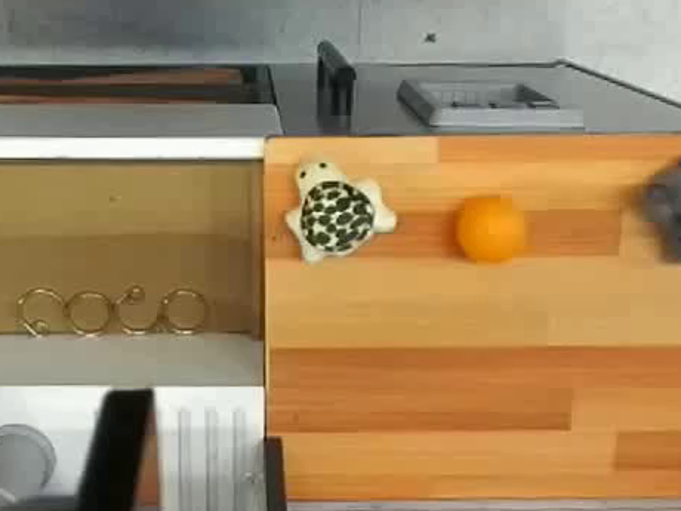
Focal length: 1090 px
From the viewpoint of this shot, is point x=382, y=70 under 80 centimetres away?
No.
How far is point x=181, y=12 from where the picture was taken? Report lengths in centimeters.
122.0 centimetres.
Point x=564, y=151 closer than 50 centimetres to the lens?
No.
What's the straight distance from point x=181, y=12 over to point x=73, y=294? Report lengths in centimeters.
52.2 centimetres.
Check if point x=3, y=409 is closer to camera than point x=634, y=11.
Yes.
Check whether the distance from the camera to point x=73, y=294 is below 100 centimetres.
Yes.
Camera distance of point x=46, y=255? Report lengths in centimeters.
78.1 centimetres.
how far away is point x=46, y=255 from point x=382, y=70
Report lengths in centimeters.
52.6 centimetres.
